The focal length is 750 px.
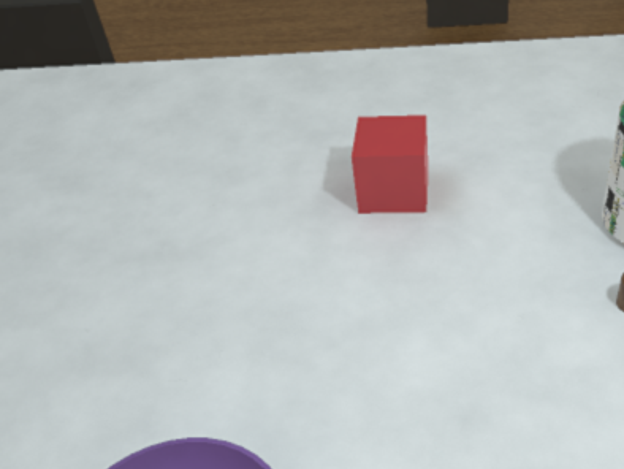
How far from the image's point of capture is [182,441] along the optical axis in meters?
0.418

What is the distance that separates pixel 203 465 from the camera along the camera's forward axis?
418 millimetres

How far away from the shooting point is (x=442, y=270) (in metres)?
0.530

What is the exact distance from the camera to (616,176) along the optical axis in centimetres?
49.9

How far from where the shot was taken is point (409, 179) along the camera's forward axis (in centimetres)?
56.3

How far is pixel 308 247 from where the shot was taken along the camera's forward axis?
1.865ft

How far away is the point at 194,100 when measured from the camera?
2.476 feet

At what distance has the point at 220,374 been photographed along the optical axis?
487 mm

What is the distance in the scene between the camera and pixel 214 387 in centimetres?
48.0

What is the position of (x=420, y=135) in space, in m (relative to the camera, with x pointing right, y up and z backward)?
(0.081, 0.074, -0.566)
